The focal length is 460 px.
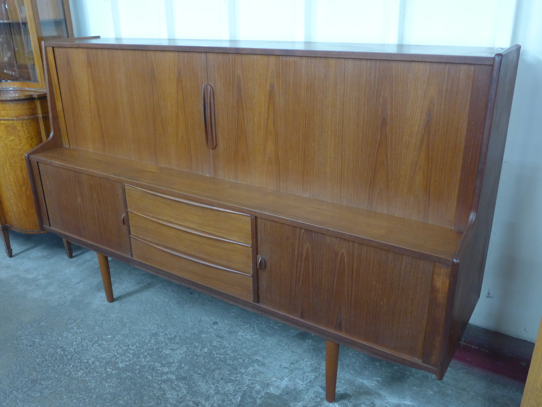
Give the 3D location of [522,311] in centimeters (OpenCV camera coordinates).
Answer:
(113, 48, 204)

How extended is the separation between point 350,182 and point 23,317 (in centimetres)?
188

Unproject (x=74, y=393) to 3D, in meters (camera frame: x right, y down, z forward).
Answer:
(-0.82, 0.79, 1.89)

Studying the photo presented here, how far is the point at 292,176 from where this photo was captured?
1736mm

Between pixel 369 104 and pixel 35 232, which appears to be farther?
pixel 35 232

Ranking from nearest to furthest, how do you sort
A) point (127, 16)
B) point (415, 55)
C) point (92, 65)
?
point (415, 55) < point (92, 65) < point (127, 16)

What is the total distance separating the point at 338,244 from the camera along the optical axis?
58.5 inches

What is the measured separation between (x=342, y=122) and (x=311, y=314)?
2.28ft

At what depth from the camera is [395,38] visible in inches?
74.0

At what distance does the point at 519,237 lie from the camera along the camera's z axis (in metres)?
1.95

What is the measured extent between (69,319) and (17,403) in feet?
1.81

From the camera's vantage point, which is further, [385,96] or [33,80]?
[33,80]

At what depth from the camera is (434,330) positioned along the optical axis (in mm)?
1380

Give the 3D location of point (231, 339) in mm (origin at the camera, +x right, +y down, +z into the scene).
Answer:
(-188, 649, 2182)

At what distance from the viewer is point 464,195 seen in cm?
139

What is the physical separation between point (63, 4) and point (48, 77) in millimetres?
677

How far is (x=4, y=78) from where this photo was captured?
9.52 feet

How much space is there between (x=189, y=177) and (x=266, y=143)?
1.40 ft

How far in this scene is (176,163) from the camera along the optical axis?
6.78 ft

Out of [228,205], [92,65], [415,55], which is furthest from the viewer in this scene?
[92,65]

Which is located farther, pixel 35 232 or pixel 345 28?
pixel 35 232

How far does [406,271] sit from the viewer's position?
138 centimetres

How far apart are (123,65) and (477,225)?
5.22ft
